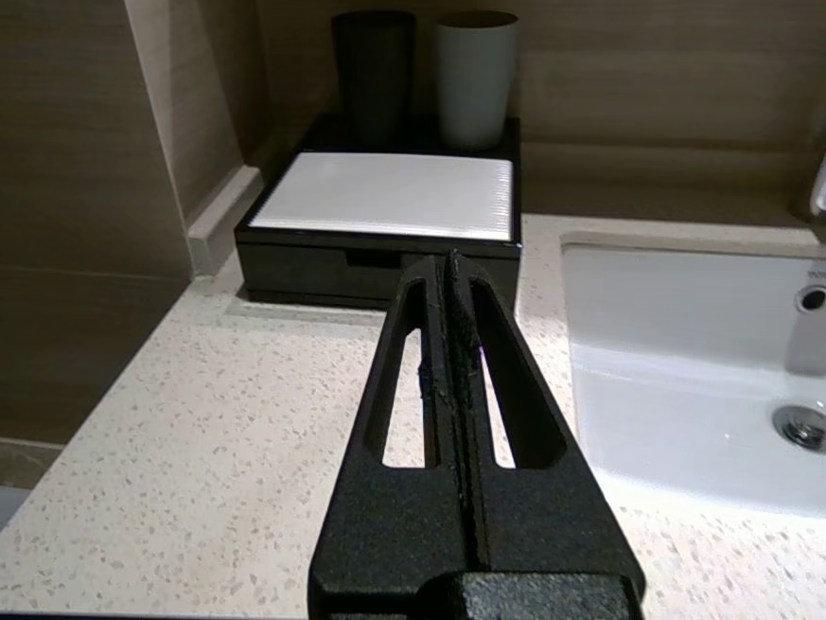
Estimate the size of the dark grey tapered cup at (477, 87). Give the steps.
Real size ≈ 12.2 cm
Edges: (477, 11), (477, 150)
Size in pixels = 150 - 11 = 139 px
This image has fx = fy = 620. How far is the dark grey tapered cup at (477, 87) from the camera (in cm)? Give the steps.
Depth = focal length · real size / size in pixels = 620 · 12.2 / 139 = 54.4 cm
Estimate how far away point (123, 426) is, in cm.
40.2
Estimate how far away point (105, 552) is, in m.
0.329
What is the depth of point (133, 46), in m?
0.417
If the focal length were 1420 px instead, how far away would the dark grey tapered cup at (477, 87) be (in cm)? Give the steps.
Depth = focal length · real size / size in pixels = 1420 · 12.2 / 139 = 124.6 cm
